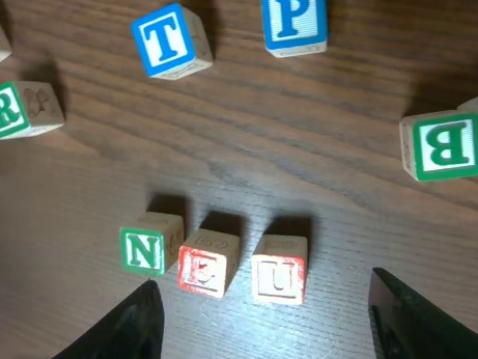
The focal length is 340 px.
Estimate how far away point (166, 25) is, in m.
0.174
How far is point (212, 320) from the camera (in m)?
0.244
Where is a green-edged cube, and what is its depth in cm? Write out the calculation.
Location: (440, 135)
Edges: (438, 112), (446, 179)
Size in pixels = sqrt((446 - 438)**2 + (179 - 112)**2) = 67 px
Physical size ~ 3.2 cm
Distance = focal length * physical size / size in pixels = 340 * 3.2 / 67 = 16.2 cm
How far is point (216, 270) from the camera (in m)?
0.200
